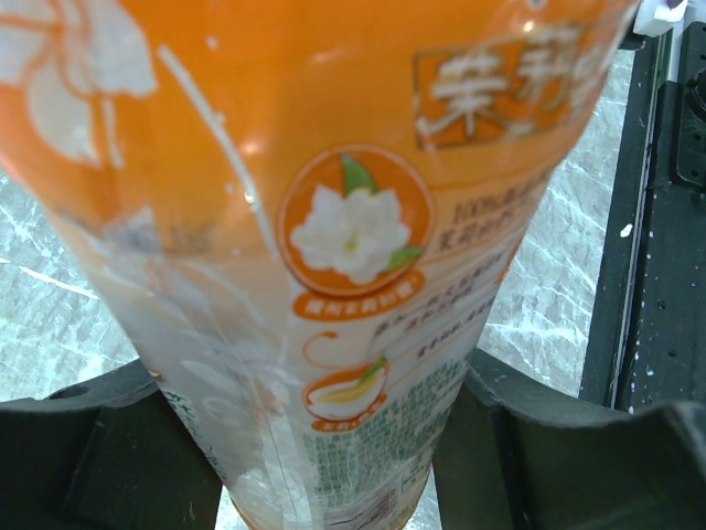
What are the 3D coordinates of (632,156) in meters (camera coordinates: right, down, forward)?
(0.246, -0.097, 0.373)

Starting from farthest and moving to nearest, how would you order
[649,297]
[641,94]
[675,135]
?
[641,94] → [675,135] → [649,297]

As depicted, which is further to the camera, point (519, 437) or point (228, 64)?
point (519, 437)

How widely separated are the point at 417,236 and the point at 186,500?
0.087 metres

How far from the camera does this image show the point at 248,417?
0.237 ft

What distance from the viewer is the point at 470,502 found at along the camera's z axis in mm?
93

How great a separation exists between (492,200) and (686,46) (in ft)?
1.685

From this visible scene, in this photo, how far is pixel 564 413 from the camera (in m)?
0.069

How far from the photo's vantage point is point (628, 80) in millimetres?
403

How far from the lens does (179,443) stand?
0.304 feet

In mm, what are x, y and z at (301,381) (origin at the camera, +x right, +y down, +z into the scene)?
(-7, 16, 62)

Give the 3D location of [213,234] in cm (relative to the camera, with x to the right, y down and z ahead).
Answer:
(-1.5, -0.4, 4.8)

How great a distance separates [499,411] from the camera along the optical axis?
7.4 cm

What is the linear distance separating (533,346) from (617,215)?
0.460ft

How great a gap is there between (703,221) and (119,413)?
1.423ft

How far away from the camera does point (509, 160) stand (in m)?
0.050

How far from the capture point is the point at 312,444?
0.241 ft

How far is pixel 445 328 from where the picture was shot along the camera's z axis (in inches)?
2.61

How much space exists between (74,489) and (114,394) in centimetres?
1.9

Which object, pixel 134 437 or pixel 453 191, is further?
pixel 134 437

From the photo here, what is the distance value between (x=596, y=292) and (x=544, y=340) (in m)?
0.061

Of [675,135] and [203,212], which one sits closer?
[203,212]

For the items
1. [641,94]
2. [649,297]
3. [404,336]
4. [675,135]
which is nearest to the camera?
[404,336]
